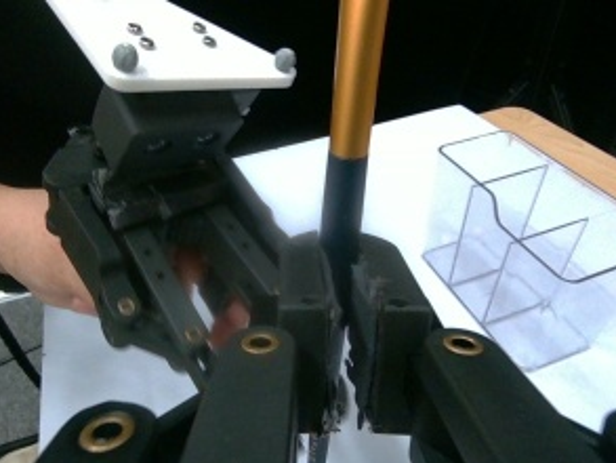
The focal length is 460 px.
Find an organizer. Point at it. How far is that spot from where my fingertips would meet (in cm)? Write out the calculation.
Where the fingertips would meet: at (325, 279), depth ≈ 11.2 cm
Organizer: at (507, 188), depth ≈ 30.5 cm
Forward = object depth − fingertip depth = 30.5 − 11.2 = 19.3 cm
Right of the fingertips ≈ 13.8 cm
Down from the fingertips ≈ -4.9 cm
Straight-line distance = √(forward² + right² + down²) = √(19.3² + 13.8² + (-4.9)²) = 24.2 cm
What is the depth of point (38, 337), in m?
1.159
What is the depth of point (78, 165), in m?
0.172
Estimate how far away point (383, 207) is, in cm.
43.6
